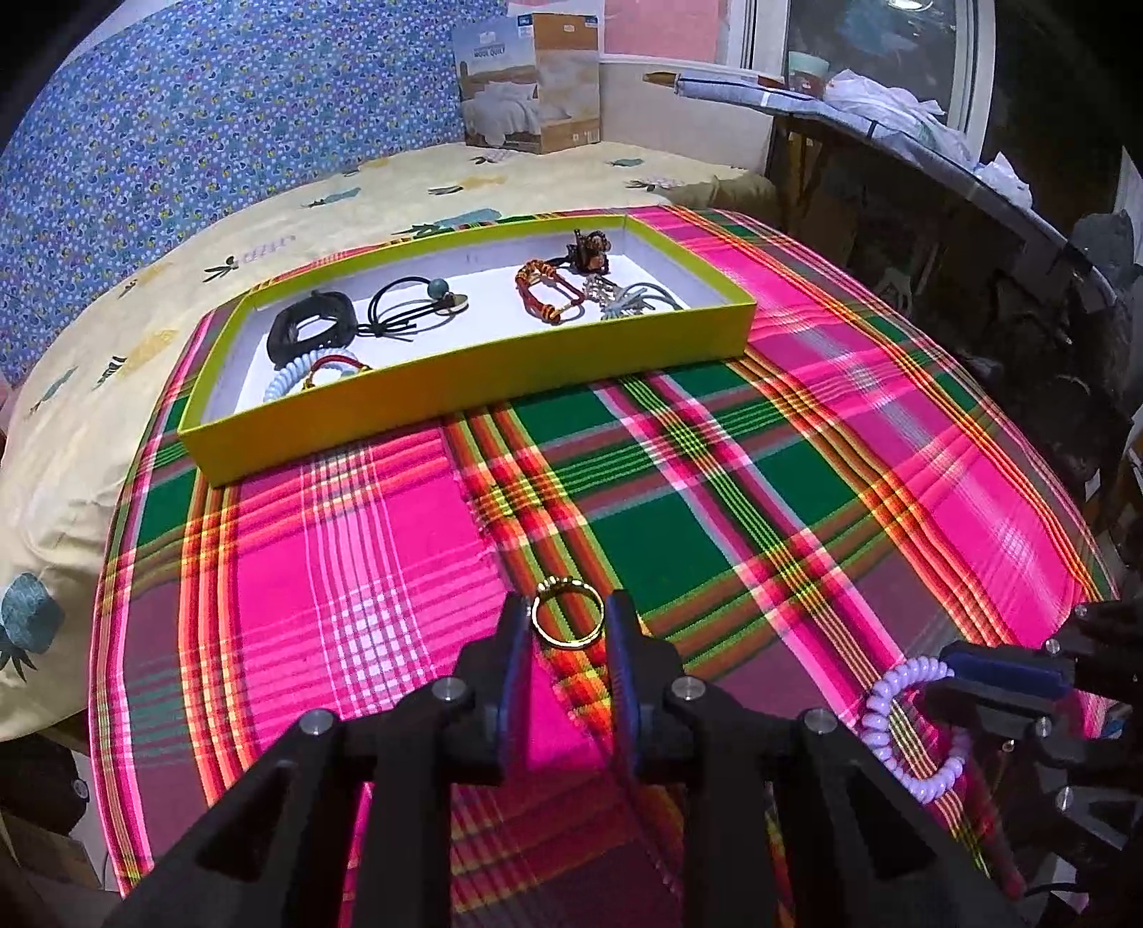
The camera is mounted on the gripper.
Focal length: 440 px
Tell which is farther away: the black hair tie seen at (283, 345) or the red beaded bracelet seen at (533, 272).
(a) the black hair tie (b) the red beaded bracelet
(b) the red beaded bracelet

